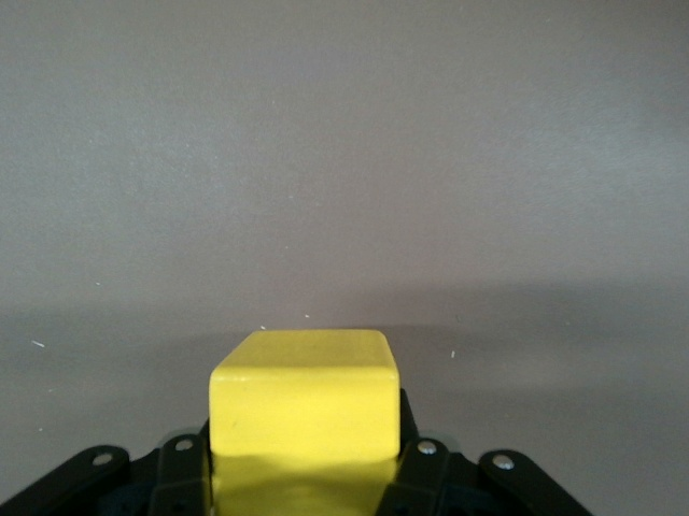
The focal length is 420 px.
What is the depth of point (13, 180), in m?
0.195
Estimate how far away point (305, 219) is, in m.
0.193
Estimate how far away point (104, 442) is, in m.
0.202
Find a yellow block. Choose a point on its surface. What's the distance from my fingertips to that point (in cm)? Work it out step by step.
Where the fingertips would meet: at (319, 411), depth ~ 16.4 cm
Yellow block: at (305, 402), depth ~ 10.4 cm
Forward = object depth - fingertip depth = 10.4 - 16.4 = -6.0 cm
Right of the fingertips ~ 0.0 cm
Down from the fingertips ~ -2.4 cm
Total distance = sqrt(forward**2 + right**2 + down**2) = sqrt((-6.0)**2 + 0.0**2 + (-2.4)**2) = 6.5 cm
